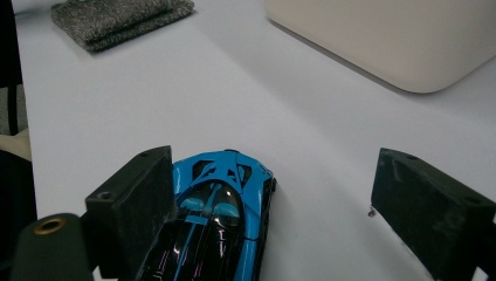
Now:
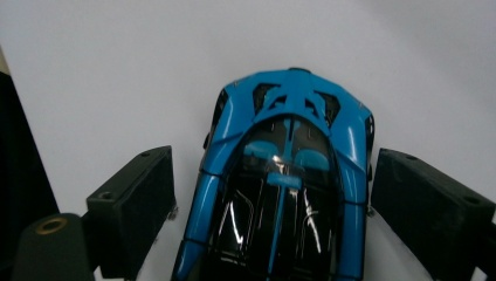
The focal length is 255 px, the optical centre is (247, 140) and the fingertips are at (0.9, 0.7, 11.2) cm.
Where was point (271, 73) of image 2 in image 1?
[210, 153]
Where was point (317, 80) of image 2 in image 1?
[241, 156]
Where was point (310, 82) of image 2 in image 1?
[235, 158]
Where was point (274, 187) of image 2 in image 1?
[188, 223]
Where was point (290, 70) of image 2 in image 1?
[224, 151]
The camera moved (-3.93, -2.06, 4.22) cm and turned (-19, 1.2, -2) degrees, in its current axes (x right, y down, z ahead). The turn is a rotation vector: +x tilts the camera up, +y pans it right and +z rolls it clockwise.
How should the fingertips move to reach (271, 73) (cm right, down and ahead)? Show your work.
Same point in image 1: (210, 153)
Lens distortion: small
Without the rotation = (210, 153) rotated by (19, -1.2, 2) degrees = (204, 65)
Parallax in x = 204 - 271 = -67 px
Pixels from centre = 204 - 247 = -43 px
Depth = (focal length * move right - pixels from centre * move ahead) / parallax = (255 * (-3.93) - (-43) * 4.22) / (-67) = (-1002.15 - (-181.46)) / (-67) = -820.69 / (-67) = 12.2 cm
Right of the camera = (x - centre x) * depth / focal length = (271 - 247) * 12.2 / 255 = 1.1 cm
Down from the camera = (y - centre y) * depth / focal length = (73 - 140) * 12.2 / 255 = -3.2 cm
From the fingertips = (right, down, depth) - fingertips = (1.1, -3.2, 12.2) - (0.9, 0.7, 11.2) = (0.2, -3.9, 1.0) cm
Between the fingers? no
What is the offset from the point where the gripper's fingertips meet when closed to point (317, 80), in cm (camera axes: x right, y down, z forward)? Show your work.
Same point in image 1: (241, 156)
Lens distortion: small
Without the rotation = (241, 156) rotated by (19, -1.2, 2) degrees = (236, 69)
Parallax in x = 236 - 317 = -81 px
Pixels from centre = 236 - 247 = -11 px
Depth = (focal length * move right - pixels from centre * move ahead) / parallax = (255 * (-3.93) - (-11) * 4.22) / (-81) = (-1002.15 - (-46.42)) / (-81) = -955.73 / (-81) = 11.8 cm
Right of the camera = (x - centre x) * depth / focal length = (317 - 247) * 11.8 / 255 = 3.2 cm
Down from the camera = (y - centre y) * depth / focal length = (80 - 140) * 11.8 / 255 = -2.8 cm
From the fingertips = (right, down, depth) - fingertips = (3.2, -2.8, 11.8) - (0.9, 0.7, 11.2) = (2.3, -3.5, 0.6) cm
Between the fingers? no
